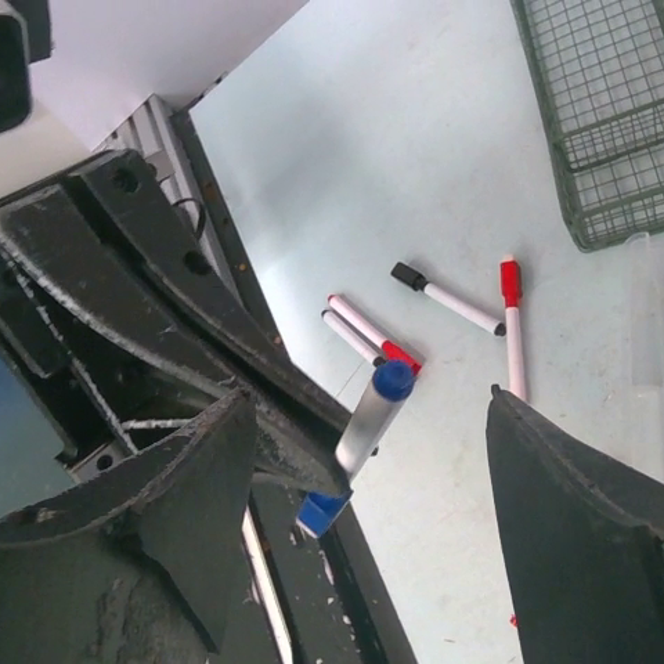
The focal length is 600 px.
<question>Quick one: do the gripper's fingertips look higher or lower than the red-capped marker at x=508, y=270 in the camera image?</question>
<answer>lower</answer>
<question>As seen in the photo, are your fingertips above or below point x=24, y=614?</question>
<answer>above</answer>
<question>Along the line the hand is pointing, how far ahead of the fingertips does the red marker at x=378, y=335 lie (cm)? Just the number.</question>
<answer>20.7</answer>
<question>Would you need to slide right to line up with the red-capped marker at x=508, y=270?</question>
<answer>yes</answer>
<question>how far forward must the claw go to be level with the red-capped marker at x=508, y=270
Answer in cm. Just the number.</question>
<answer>21.2</answer>
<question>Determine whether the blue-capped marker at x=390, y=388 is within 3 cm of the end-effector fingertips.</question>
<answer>yes</answer>
